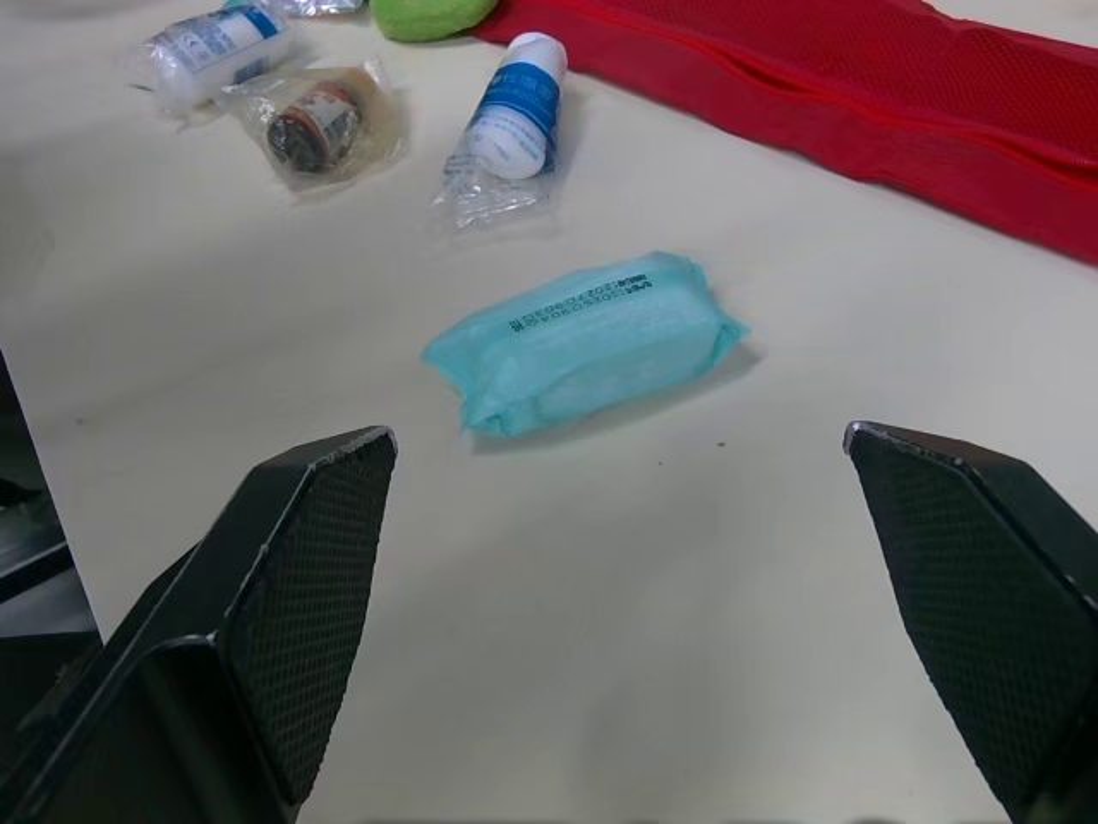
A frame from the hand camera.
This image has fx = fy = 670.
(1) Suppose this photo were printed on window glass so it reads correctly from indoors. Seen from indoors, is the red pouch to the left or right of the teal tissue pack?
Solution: right
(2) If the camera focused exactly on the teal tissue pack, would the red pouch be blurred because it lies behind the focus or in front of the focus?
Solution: behind the focus
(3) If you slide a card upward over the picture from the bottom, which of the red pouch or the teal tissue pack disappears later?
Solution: the red pouch
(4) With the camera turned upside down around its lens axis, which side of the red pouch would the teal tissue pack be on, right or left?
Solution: right
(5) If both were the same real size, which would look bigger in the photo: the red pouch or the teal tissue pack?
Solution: the teal tissue pack
